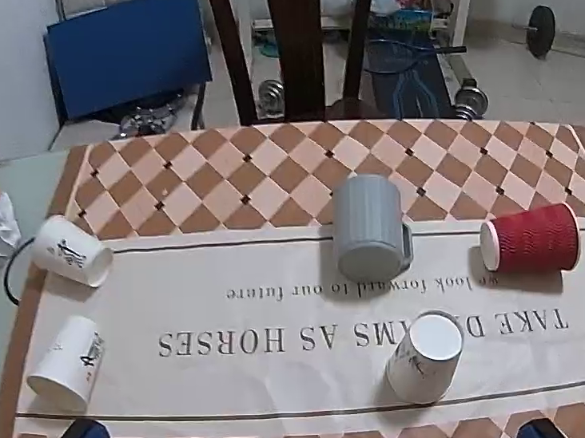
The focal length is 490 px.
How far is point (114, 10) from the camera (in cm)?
113.9
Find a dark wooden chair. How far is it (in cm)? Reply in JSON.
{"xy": [291, 17], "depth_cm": 109.7}
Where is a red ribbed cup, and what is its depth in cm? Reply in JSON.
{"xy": [531, 238], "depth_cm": 54.2}
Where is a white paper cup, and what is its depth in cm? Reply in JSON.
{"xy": [425, 358], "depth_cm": 44.0}
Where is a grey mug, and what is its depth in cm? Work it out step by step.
Location: (367, 229)
Opposite edges: (373, 174), (373, 283)
Apparent span = 283 − 174 = 109 px
Real span ≈ 13.0 cm
Distance from the camera = focal length × real span ÷ apparent span = 490 × 13.0 ÷ 109 = 58.4 cm
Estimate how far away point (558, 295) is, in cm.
57.4
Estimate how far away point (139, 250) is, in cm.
62.1
